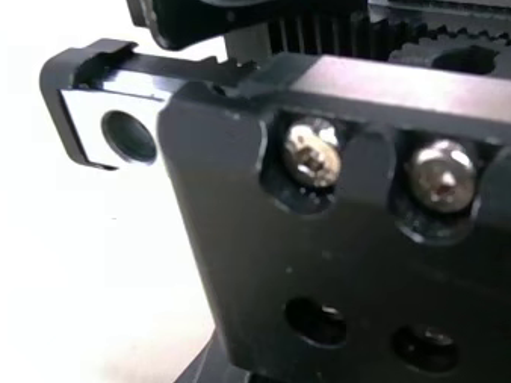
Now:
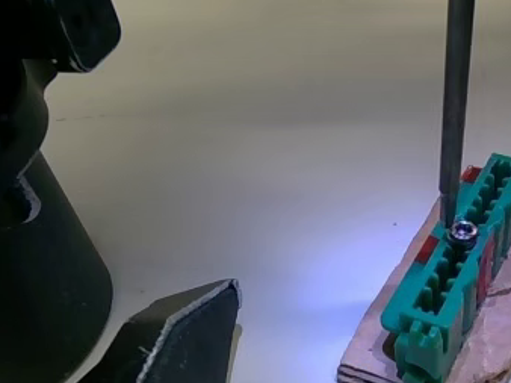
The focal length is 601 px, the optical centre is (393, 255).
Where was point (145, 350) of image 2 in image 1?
on the gripper
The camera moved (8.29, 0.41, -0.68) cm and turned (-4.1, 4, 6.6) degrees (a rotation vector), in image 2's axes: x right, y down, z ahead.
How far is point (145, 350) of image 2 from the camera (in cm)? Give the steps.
Match in image 1: it moves with the camera, so can't triangulate
Estimated depth ≈ 7.0 cm
